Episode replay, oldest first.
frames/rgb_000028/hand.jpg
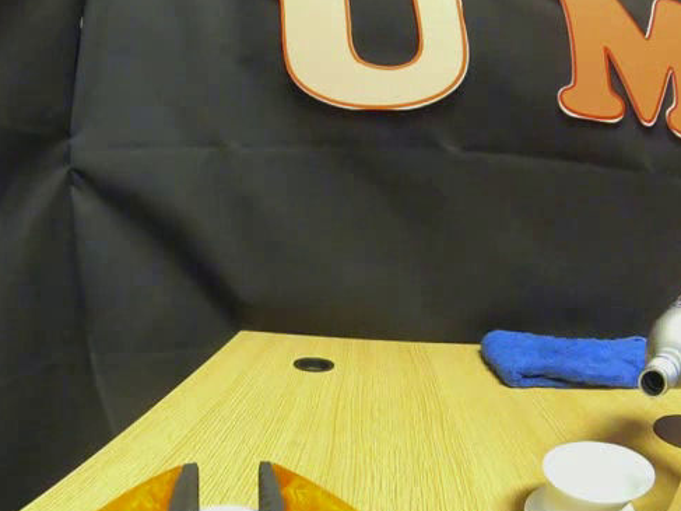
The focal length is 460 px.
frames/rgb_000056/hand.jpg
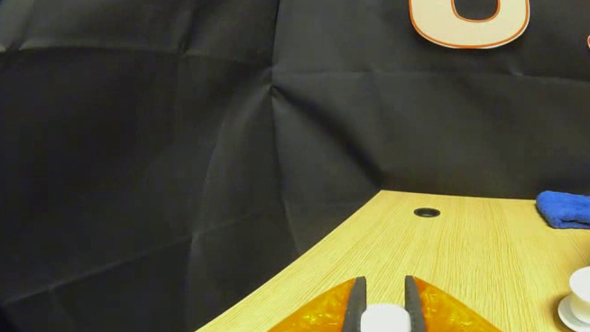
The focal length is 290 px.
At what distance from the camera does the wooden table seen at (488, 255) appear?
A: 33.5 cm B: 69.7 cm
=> A
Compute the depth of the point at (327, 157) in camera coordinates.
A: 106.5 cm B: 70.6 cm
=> B
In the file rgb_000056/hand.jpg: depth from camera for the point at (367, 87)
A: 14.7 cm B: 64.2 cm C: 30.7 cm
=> B
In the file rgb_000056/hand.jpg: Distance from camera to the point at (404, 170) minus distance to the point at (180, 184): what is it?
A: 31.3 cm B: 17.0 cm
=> B
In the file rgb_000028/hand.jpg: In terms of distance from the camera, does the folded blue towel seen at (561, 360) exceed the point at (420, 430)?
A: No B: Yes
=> B
